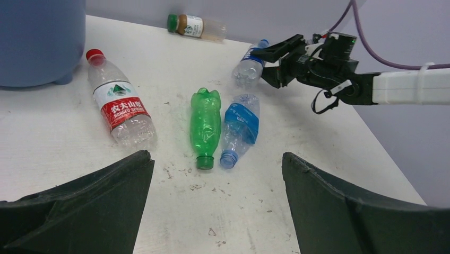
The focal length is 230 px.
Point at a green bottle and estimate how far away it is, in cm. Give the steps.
Position in the image: (205, 100)
Endpoints: (204, 169), (206, 89)
Span in pixels = √((206 - 204)² + (169 - 89)²) = 80 px
True span ≈ 15.8 cm
Depth = focal length · true span / span in pixels = 230 · 15.8 / 80 = 45.4 cm
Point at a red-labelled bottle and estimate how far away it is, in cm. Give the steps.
Position in the image: (126, 115)
Endpoints: (100, 110), (136, 92)
Span in pixels = √((136 - 100)² + (110 - 92)²) = 40 px
True span ≈ 6.8 cm
Depth = focal length · true span / span in pixels = 230 · 6.8 / 40 = 39.1 cm
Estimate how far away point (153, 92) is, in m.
0.491
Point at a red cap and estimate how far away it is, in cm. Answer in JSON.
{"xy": [94, 51], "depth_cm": 43.5}
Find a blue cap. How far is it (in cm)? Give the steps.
Position in the image: (228, 158)
Endpoints: (224, 168), (232, 150)
Span in pixels = √((232 - 224)² + (168 - 150)²) = 20 px
True span ≈ 3.6 cm
Depth = focal length · true span / span in pixels = 230 · 3.6 / 20 = 41.4 cm
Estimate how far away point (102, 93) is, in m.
0.384
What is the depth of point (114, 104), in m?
0.376
